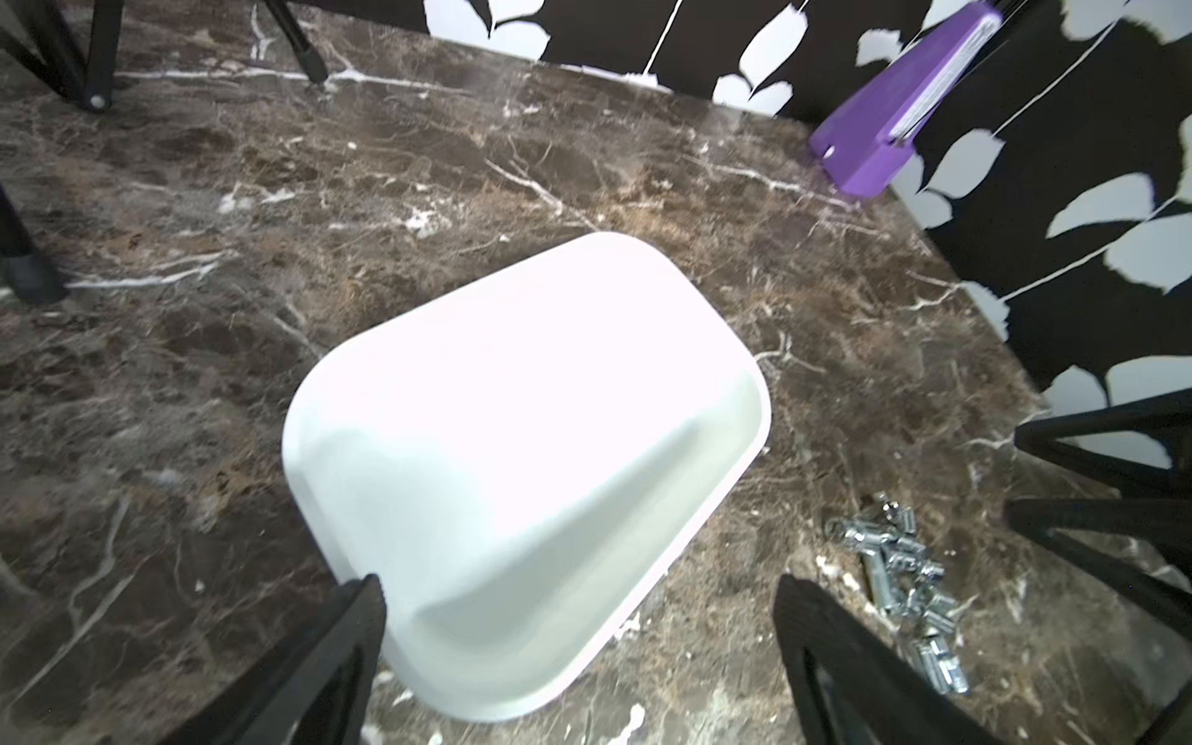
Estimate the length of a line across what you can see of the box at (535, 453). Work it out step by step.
Real size ≈ 16.5 cm
Endpoints: (439, 297), (633, 611)
Apparent size = √((633 - 439)² + (611 - 297)²) = 369 px
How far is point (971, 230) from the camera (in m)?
0.64
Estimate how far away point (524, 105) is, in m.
0.43
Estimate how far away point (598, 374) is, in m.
0.30
